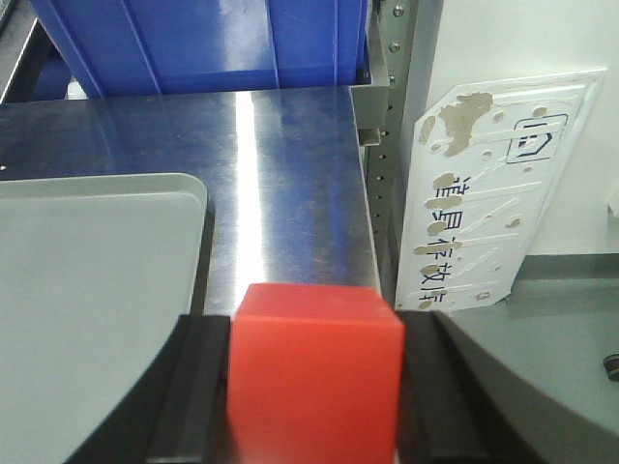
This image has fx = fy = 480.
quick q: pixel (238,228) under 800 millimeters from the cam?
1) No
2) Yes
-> 2) Yes
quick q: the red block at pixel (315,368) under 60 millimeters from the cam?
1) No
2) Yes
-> 1) No
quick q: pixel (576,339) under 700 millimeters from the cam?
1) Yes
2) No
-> 2) No
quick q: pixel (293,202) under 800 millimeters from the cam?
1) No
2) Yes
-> 2) Yes
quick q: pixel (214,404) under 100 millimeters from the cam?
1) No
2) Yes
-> 2) Yes
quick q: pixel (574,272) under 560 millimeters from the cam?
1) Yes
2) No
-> 2) No
